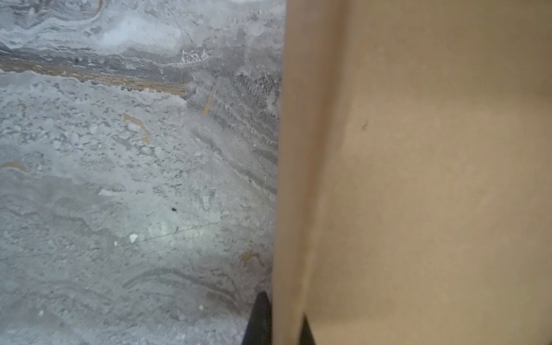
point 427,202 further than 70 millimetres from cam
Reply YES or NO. YES
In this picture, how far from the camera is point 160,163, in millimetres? The camera is 118 millimetres from point 160,163.
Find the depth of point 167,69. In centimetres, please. Close to 11.7 centimetres.
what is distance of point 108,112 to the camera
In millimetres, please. The camera is 115 millimetres from point 108,112.
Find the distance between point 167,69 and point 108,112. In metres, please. Straight line: 0.031 metres.
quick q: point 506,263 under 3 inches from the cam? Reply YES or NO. NO
